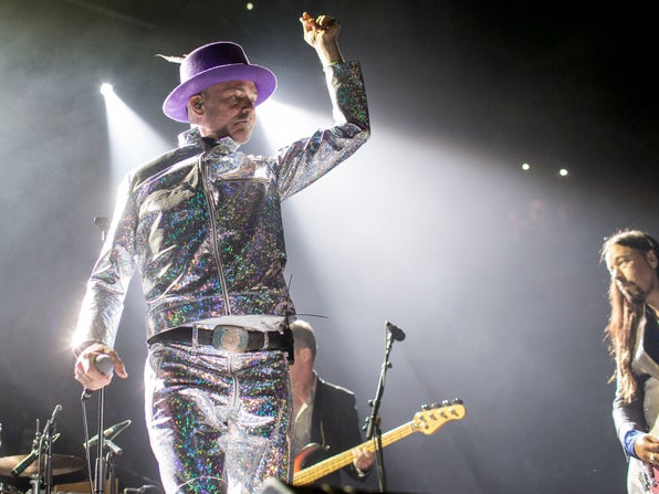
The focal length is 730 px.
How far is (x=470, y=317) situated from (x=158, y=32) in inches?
169

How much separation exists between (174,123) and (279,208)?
19.5ft

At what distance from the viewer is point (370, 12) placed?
736cm

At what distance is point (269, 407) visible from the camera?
1.93 metres

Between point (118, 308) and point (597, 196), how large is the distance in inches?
197

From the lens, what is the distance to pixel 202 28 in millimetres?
7637

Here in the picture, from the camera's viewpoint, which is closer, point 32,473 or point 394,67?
point 32,473

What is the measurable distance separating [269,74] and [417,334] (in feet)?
15.9

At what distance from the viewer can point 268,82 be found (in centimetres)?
263

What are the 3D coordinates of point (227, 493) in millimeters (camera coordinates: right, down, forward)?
(-255, 614, 1826)

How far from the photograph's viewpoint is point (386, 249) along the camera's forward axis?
7.42m

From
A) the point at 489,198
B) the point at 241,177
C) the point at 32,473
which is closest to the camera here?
the point at 241,177

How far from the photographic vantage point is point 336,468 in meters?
5.25

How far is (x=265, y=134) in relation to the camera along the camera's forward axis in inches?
320

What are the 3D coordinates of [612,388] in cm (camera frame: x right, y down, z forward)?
(225, 113, 580)

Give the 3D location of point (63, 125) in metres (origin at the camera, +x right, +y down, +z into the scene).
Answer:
(-2.78, -1.27, 7.70)

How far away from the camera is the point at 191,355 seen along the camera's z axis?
6.37 ft

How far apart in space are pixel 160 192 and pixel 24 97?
233 inches

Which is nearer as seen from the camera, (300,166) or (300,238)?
(300,166)

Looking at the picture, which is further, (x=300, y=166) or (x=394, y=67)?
(x=394, y=67)

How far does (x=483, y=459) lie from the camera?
21.7 ft

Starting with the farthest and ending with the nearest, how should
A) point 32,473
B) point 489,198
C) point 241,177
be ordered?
point 489,198, point 32,473, point 241,177

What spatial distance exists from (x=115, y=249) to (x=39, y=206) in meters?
5.95
